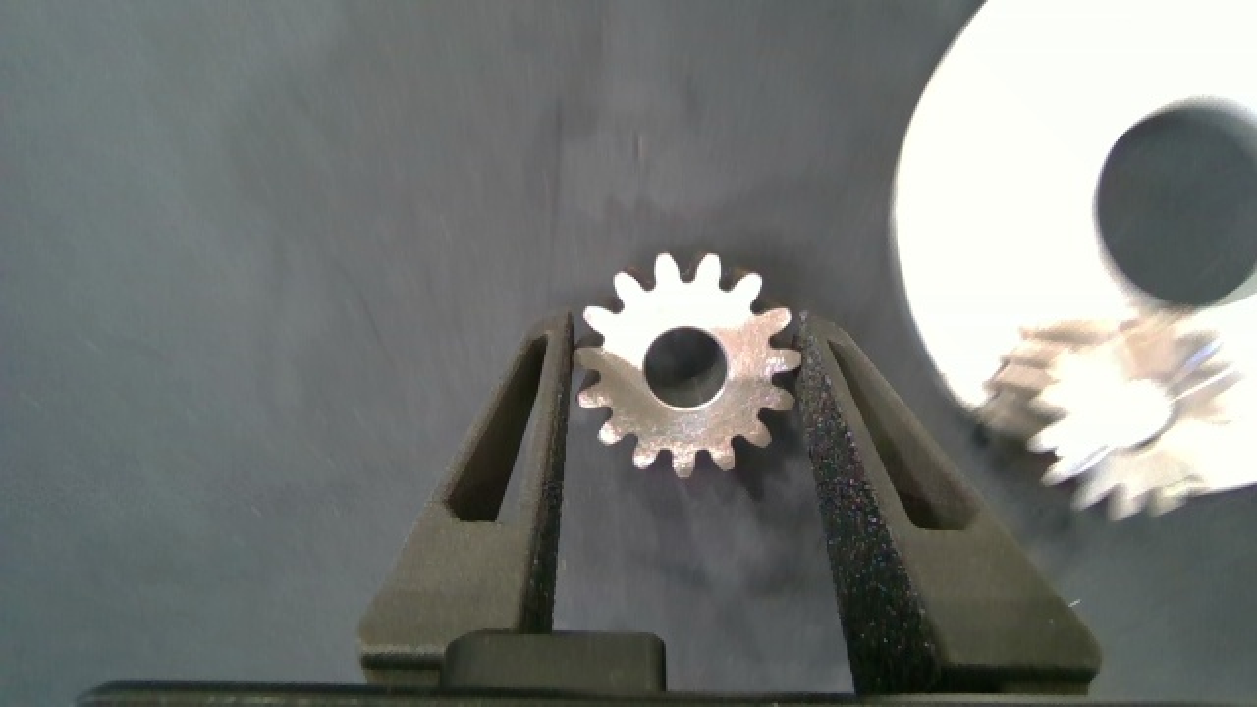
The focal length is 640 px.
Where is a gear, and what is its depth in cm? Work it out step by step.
Pixel: (696, 429)
Edge pixels: (670, 452), (707, 255)
Size in pixels = √((707 − 670)² + (452 − 255)²) = 200 px
Actual size ≈ 4.1 cm
Distance from the camera = focal length × actual size ÷ size in pixels = 640 × 4.1 ÷ 200 = 13.1 cm
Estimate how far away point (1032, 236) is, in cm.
15.0
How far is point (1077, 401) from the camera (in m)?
0.128
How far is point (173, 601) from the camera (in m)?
0.174
